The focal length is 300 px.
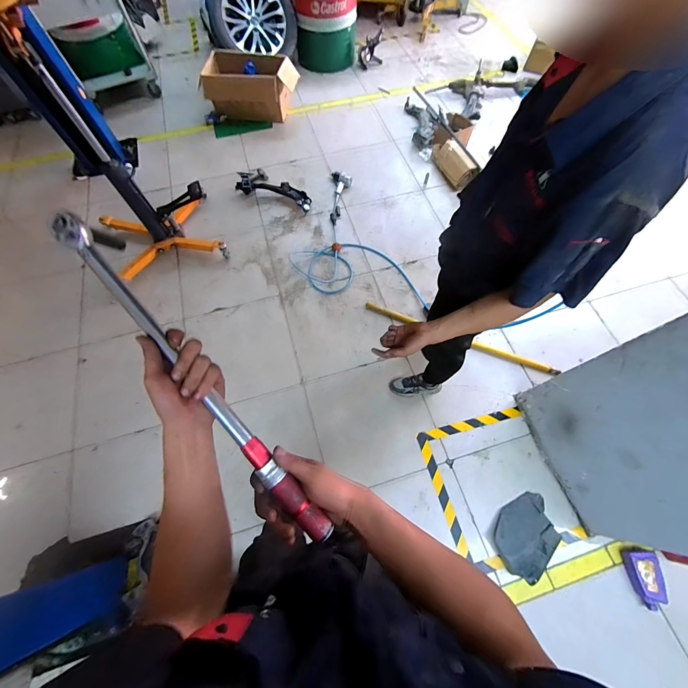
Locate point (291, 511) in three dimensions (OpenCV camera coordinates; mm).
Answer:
(-67, 214, 388)

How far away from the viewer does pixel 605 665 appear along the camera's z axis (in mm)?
1244

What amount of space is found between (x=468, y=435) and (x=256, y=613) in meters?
1.456

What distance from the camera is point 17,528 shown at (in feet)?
4.636

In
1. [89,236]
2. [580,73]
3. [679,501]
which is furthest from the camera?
[679,501]

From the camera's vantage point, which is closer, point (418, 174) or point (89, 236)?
point (89, 236)

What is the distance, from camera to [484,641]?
339 mm

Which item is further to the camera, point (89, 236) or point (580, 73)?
point (580, 73)

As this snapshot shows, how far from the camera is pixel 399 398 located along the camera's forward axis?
163.2 cm

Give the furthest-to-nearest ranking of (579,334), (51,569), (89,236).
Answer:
1. (579,334)
2. (51,569)
3. (89,236)

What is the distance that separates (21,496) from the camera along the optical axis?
145.7cm

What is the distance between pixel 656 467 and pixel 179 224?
2.693 meters

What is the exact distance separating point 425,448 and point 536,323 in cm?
100.7

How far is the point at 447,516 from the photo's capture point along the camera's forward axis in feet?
4.651

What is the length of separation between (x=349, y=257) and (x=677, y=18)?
168.9cm

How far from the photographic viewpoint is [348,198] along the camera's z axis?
227.0cm

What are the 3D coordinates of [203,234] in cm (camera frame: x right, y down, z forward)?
(-99.2, -77.4, 214.9)

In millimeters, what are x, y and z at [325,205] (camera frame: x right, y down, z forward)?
(-138, -1026, 2248)

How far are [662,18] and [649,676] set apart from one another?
6.850 feet

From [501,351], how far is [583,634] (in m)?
1.273

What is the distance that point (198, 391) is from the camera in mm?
389

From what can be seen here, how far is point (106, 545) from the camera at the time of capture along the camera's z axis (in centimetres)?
140.2

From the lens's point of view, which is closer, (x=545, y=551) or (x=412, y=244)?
(x=545, y=551)
